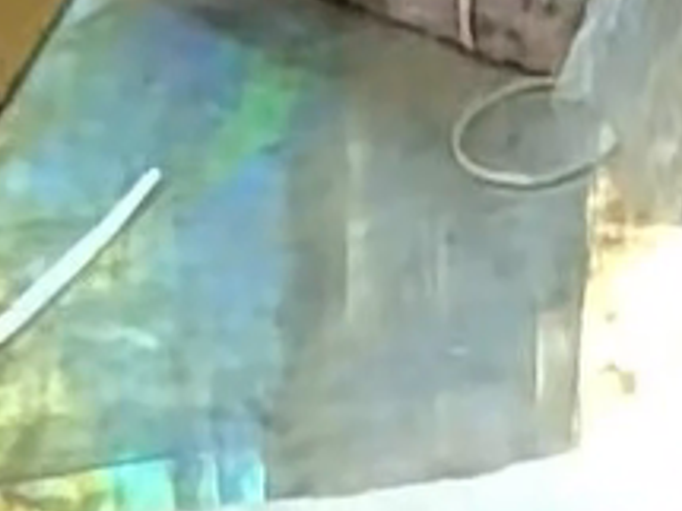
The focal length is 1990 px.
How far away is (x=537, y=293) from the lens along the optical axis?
52.0cm

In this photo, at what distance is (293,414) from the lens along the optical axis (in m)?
0.500

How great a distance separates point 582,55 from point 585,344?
7.6 cm

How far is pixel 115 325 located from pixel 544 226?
11.7 centimetres

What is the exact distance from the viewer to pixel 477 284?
52.6cm

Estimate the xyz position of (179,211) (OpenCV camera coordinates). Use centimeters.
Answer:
(-4.4, -1.2, 55.8)

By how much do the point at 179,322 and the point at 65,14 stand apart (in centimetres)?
14.3

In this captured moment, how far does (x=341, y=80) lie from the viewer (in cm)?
59.3

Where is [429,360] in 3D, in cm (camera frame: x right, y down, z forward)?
(2.3, 2.7, 50.7)

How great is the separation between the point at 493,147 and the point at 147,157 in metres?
0.099

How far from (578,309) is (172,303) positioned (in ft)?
0.351

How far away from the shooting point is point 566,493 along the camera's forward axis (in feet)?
1.520

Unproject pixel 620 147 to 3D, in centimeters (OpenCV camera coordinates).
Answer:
(7.5, -2.9, 53.1)

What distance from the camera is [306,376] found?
51.0cm

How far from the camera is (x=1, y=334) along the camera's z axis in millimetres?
532

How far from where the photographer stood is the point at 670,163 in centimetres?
53.6

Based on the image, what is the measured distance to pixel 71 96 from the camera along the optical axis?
1.972 feet

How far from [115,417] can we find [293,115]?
0.120 m
